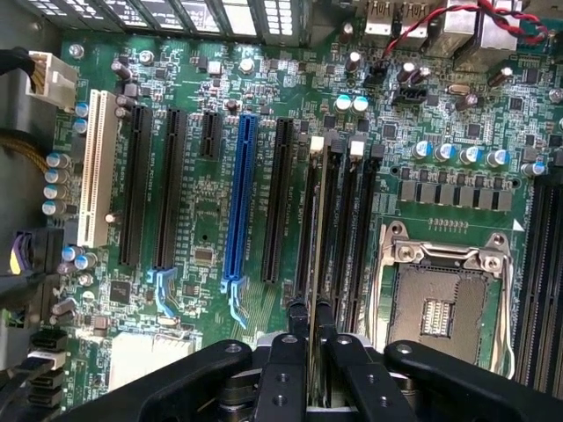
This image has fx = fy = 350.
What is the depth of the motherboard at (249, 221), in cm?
20.0
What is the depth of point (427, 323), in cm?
19.2
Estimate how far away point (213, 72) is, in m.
0.194
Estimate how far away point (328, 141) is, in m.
0.189
